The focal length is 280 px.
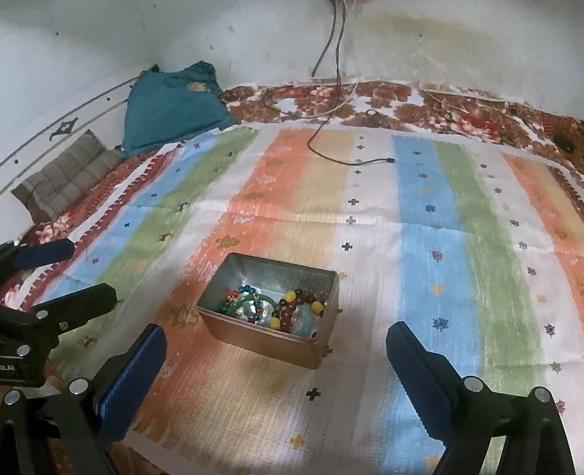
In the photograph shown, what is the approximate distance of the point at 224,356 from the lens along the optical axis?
0.30 meters

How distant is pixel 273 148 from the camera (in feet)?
2.24

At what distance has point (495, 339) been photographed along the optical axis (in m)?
0.27

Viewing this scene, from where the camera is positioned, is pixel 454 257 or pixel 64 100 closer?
pixel 454 257

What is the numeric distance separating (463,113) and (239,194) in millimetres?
776

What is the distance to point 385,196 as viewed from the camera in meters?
0.49

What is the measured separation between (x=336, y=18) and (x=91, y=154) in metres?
1.00

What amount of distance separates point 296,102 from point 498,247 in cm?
78.7

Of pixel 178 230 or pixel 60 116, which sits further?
pixel 60 116

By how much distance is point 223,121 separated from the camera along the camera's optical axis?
2.819 feet

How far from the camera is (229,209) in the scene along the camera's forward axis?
0.52 metres

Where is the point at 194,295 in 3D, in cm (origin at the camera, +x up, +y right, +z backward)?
(-8.0, -13.6, -36.8)

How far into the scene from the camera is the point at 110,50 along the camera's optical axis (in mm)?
829

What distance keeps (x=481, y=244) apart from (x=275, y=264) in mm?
332

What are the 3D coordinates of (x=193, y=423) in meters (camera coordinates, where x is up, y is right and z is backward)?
(-0.192, -0.101, -0.232)

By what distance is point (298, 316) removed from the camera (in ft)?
1.08

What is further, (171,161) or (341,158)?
(171,161)

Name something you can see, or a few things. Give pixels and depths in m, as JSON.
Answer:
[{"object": "beads", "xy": [276, 307], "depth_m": 0.326}]
